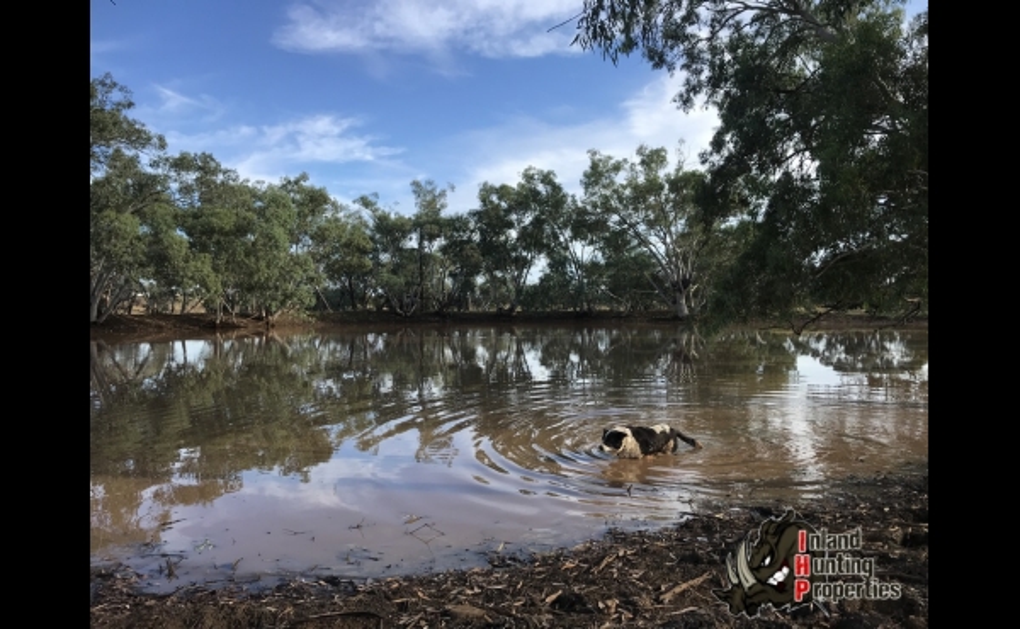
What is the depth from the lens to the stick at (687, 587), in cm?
315.8
